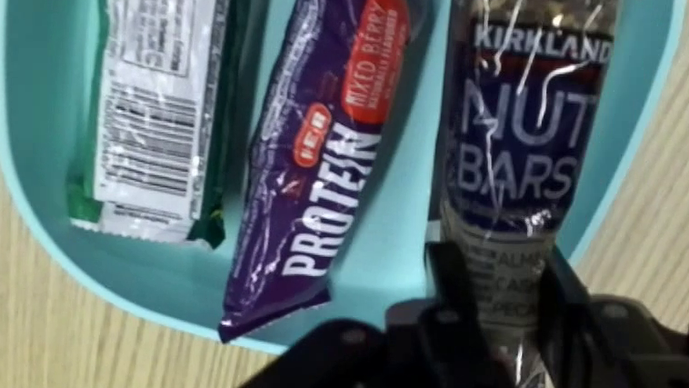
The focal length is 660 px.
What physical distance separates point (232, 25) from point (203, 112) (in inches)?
1.00

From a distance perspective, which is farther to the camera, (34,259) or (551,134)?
(34,259)

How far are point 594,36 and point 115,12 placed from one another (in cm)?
12.2

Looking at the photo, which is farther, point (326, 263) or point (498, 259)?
point (326, 263)

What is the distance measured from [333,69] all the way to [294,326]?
0.330ft

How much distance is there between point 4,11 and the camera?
0.179 meters

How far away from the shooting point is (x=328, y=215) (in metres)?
0.201

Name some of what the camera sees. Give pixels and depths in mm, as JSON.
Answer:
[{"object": "Kirkland nut bar", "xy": [522, 104], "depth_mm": 132}, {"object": "green-and-white wrapped bar", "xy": [157, 76], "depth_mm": 187}, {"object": "turquoise tray", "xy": [380, 259], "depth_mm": 247}, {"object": "H-E-B mixed berry protein bar", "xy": [332, 123], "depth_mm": 181}]

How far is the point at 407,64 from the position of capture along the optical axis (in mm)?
218

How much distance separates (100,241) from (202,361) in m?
0.071

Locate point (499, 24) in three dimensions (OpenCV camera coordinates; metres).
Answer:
(0.030, -0.033, 0.128)

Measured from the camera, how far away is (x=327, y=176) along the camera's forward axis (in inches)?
7.52

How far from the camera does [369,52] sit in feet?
0.566

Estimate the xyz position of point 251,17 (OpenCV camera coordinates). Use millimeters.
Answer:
(-28, -54, 207)

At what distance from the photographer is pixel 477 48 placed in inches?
5.19

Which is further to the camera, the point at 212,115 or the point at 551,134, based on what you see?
the point at 212,115

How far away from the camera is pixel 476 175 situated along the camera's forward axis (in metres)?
0.142

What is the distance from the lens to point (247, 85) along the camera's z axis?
8.54 inches
